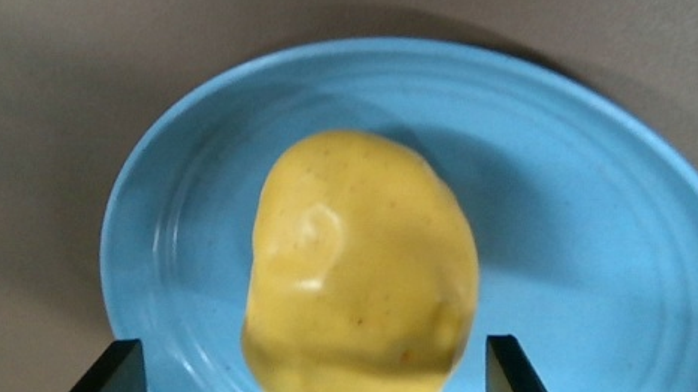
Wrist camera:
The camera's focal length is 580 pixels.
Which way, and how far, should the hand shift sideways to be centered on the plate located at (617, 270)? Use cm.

8.6 cm right

